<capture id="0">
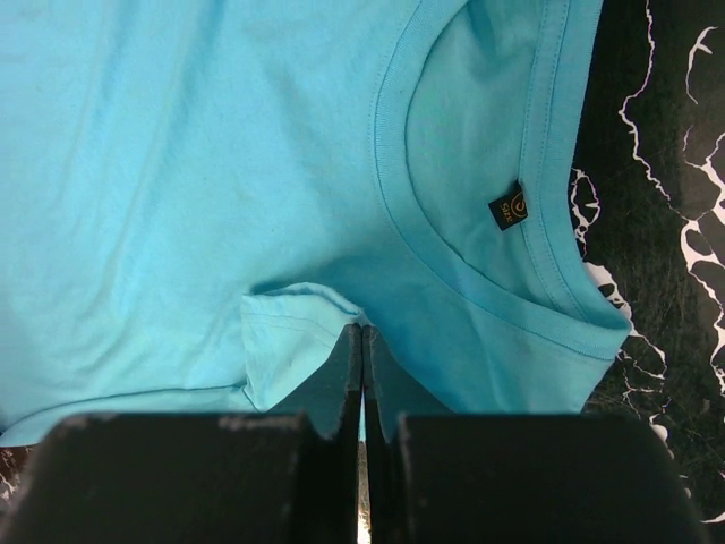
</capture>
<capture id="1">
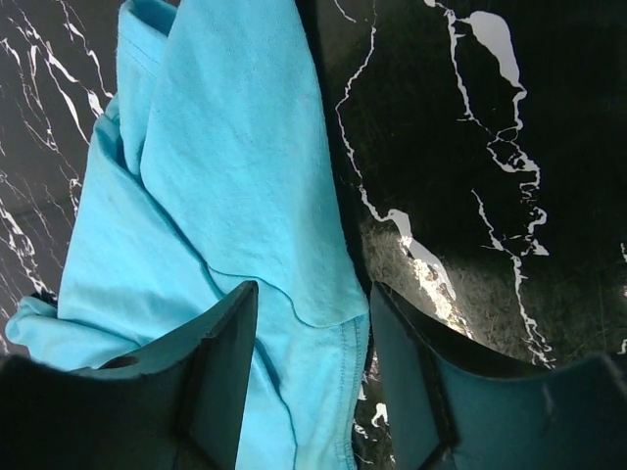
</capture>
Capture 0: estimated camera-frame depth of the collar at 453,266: 237 millimetres
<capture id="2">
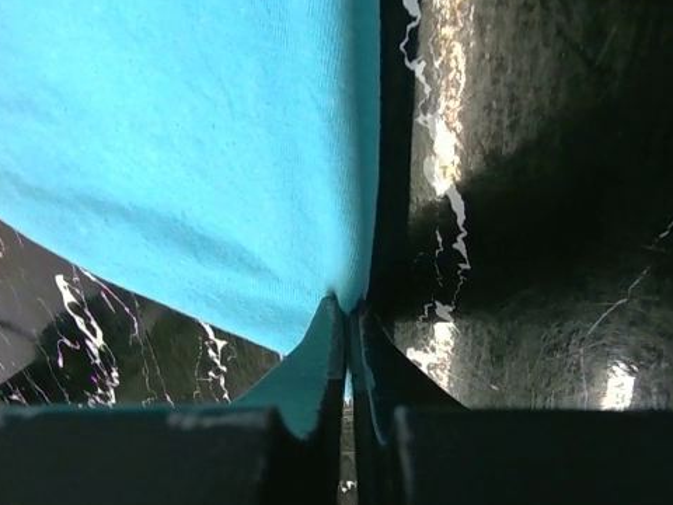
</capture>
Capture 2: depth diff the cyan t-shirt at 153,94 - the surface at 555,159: 39 millimetres
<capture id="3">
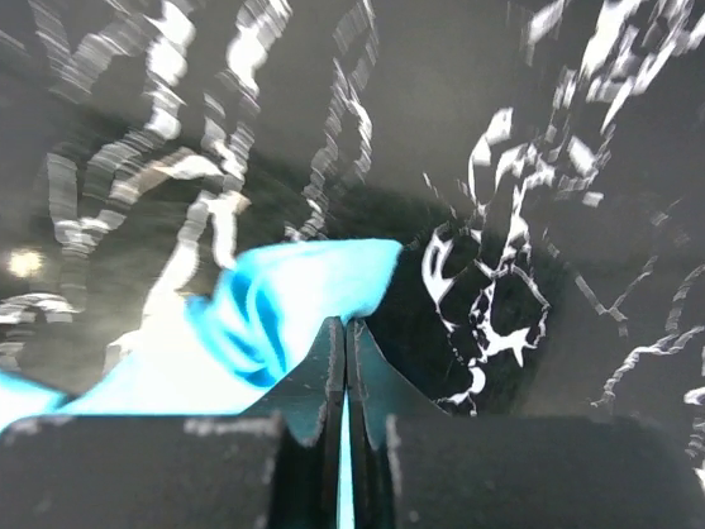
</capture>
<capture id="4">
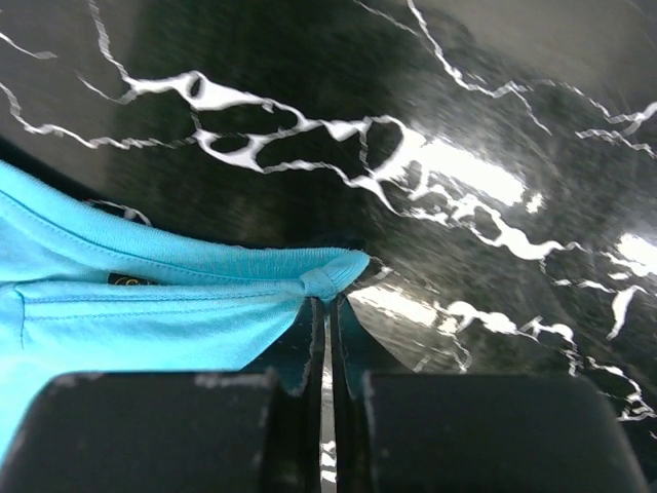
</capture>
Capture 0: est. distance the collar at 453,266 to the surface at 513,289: 33 millimetres
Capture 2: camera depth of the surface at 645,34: 82 millimetres
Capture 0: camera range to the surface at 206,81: 249 millimetres
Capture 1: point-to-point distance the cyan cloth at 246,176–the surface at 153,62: 63 millimetres
